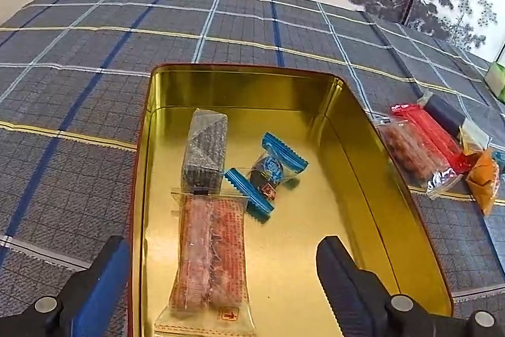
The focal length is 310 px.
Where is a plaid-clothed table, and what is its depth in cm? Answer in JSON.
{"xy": [32, 98], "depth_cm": 28.3}
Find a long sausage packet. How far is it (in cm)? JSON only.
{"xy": [209, 259], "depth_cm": 17.3}
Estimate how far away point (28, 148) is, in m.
0.237
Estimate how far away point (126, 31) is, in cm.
39.9
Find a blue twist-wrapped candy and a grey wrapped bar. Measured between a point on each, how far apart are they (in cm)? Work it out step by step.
Blue twist-wrapped candy: at (268, 172), depth: about 21.8 cm
Grey wrapped bar: at (205, 145), depth: about 21.1 cm
Gap across the image: about 4.7 cm
Depth gap = 21.8 - 21.1 = 0.7 cm
Distance = sqrt(gap across the image^2 + depth gap^2) = sqrt(4.7^2 + 0.7^2) = 4.8 cm
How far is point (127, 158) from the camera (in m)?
0.243
